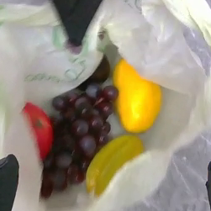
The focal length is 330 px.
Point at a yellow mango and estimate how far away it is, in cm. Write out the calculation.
Position in the image: (136, 97)
Edges: (118, 97), (161, 93)
Apparent size = sqrt((161 - 118)^2 + (97 - 93)^2) = 43 px
Real size: about 6.0 cm
Depth = focal length * real size / apparent size = 330 * 6.0 / 43 = 46.0 cm
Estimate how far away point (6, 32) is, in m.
0.305
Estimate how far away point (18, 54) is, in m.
0.318
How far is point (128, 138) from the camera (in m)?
0.431
